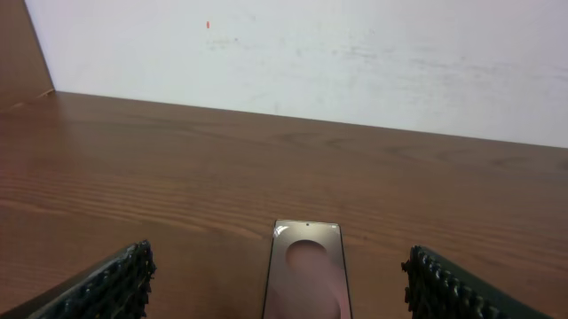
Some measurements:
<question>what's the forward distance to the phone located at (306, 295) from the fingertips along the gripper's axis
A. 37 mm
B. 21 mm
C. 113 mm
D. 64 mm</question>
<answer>C.</answer>
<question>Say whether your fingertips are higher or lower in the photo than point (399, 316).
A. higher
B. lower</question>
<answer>A.</answer>
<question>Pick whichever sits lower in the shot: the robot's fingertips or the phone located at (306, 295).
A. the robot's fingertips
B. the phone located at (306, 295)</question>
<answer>B.</answer>
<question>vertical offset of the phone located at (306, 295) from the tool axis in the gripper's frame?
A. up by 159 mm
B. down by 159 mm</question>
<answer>B.</answer>
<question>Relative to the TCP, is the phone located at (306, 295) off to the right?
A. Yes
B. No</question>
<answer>A.</answer>
